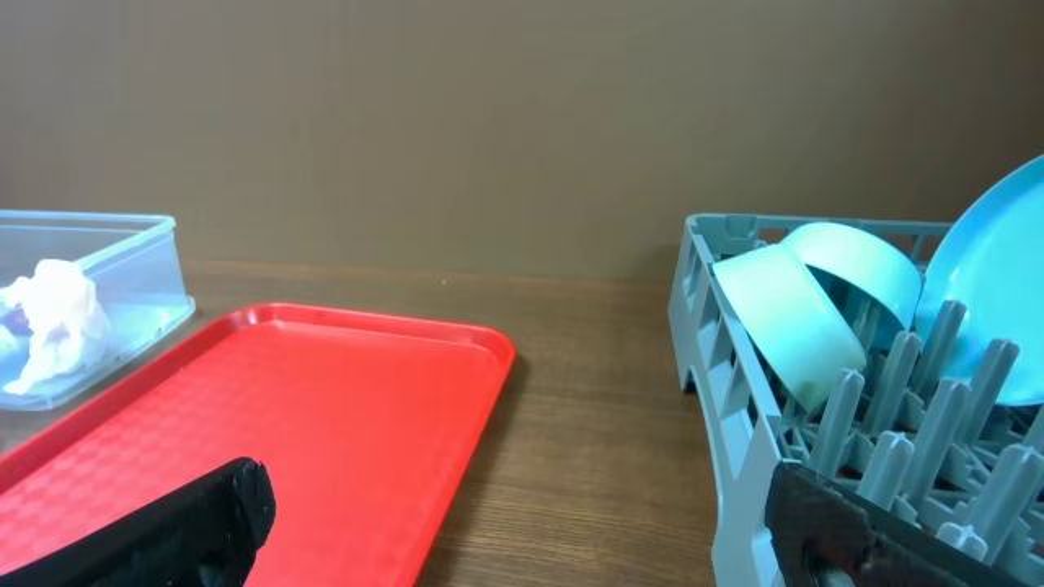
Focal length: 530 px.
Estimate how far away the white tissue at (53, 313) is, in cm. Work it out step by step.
Real size: about 9.1 cm
Endpoints: (52, 259), (56, 373)
Size in pixels = sqrt((56 - 52)^2 + (373 - 259)^2) = 114 px
Distance from the camera = focal length * real size / size in pixels = 530 * 9.1 / 114 = 42.3 cm
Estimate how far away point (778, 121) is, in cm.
52.7
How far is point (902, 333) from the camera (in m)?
0.332
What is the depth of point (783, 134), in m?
0.532
